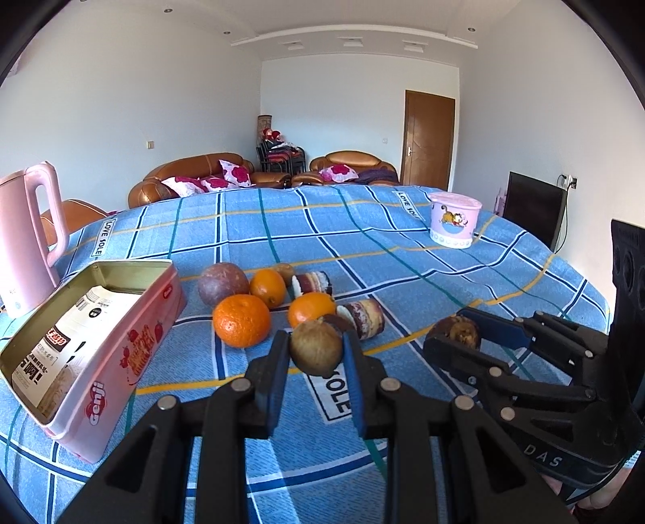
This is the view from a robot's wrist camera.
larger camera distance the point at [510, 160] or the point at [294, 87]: The point at [294, 87]
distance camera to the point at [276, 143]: 3.58 m
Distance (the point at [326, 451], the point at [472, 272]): 0.32 m
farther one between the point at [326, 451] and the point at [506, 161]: The point at [506, 161]
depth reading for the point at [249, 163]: 3.37 m
